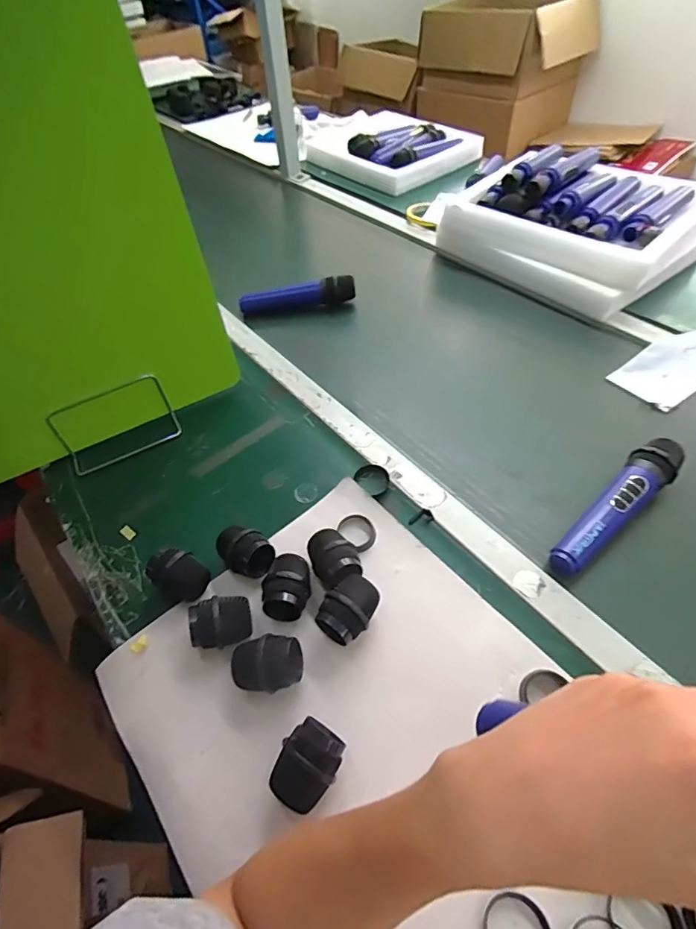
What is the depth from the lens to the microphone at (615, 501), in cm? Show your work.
Edges: (547, 571), (676, 442)
True size across the line of sight ≈ 19.2 cm
Apparent size = √((676 - 547)² + (571 - 442)²) = 182 px
Focal length ≈ 480 px
Depth = focal length × true size / apparent size = 480 × 19.2 / 182 = 50.6 cm
